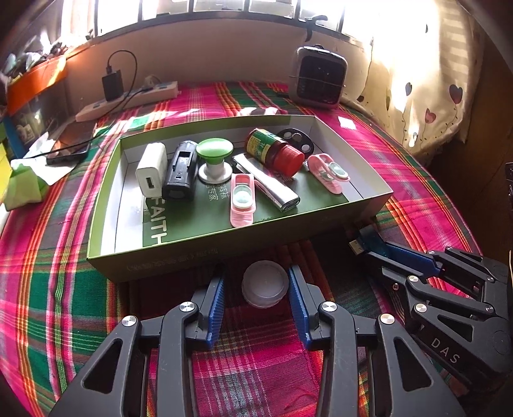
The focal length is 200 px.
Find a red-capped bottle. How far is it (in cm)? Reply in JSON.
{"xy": [273, 151], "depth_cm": 17.8}
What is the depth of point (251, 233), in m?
0.114
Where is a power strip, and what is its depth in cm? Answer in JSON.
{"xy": [133, 103], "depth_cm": 30.9}
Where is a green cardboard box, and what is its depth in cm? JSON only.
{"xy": [192, 257], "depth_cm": 11.3}
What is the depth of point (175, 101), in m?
0.323
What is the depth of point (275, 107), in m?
0.330
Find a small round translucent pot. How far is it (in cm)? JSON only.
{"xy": [265, 284], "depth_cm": 11.1}
